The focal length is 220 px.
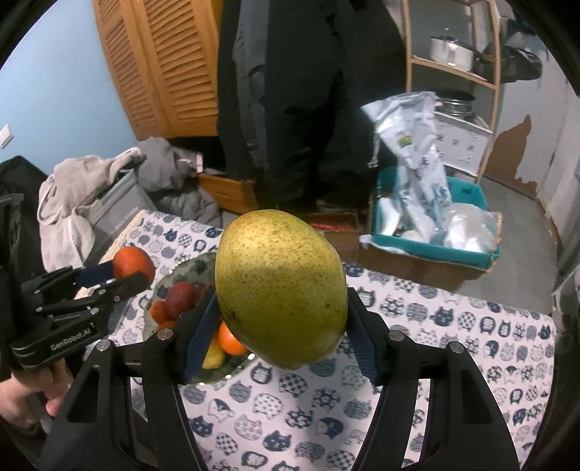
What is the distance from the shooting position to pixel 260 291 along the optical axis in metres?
0.08

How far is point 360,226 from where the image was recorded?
2.408 ft

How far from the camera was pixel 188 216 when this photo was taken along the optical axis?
918 mm

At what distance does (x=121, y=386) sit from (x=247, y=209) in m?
0.94

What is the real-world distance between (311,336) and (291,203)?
0.81 meters

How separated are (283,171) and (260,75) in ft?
0.83

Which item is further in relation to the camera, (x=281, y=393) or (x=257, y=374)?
(x=257, y=374)

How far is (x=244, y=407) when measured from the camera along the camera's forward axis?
0.809ft

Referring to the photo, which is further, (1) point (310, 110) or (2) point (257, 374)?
(1) point (310, 110)

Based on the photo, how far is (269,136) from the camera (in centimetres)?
50.4

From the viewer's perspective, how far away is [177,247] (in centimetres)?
49.2

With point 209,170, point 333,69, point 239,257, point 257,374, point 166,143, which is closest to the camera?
point 239,257

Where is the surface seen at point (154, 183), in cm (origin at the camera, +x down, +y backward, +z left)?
(-20.0, -76.1, 49.3)

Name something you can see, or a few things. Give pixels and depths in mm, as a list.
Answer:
- orange (132, 266): 165 mm
- cat-print tablecloth (326, 398): 251 mm
- plate (188, 268): 443 mm
- large yellow-green mango (281, 286): 83 mm

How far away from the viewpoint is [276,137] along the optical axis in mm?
488

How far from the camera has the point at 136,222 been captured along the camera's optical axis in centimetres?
56.3

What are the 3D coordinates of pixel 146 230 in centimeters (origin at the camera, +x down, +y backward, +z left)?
(-1.2, -54.3, 37.2)

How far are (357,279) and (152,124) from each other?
3.478ft
